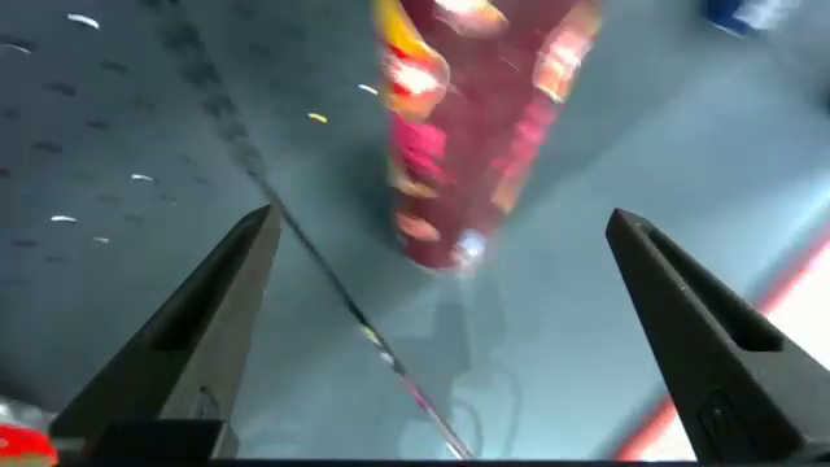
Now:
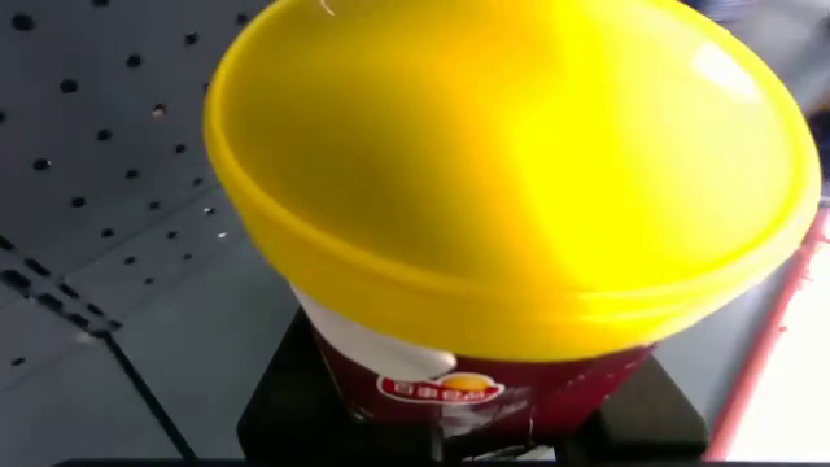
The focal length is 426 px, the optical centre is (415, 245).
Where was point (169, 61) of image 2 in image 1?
out of view
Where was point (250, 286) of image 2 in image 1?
[366, 150]
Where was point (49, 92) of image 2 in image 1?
out of view
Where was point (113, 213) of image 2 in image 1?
[276, 68]
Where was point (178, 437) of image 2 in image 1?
[312, 251]
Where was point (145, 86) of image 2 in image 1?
out of view
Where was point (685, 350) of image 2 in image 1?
[748, 238]
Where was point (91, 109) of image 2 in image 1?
out of view
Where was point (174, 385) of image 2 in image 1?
[308, 216]
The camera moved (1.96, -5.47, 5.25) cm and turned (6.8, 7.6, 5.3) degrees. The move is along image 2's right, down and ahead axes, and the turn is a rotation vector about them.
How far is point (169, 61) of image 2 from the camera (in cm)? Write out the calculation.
Match in image 1: out of view, so can't triangulate
Depth ~ 18.9 cm
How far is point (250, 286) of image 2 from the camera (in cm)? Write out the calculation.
Match in image 1: (366, 150)
Lens distortion: small
With the camera's turn undone = (366, 150) rotated by (-6.8, -7.6, -5.3) degrees = (303, 208)
Shift in y = 208 - 286 = -78 px
Pixels from centre = 208 - 245 = -37 px
Depth = (focal length * move down - pixels from centre * move ahead) / shift = (426 * (-5.47) - (-37) * 5.25) / (-78) = (-2330.22 - (-194.25)) / (-78) = -2135.97 / (-78) = 27.4 cm
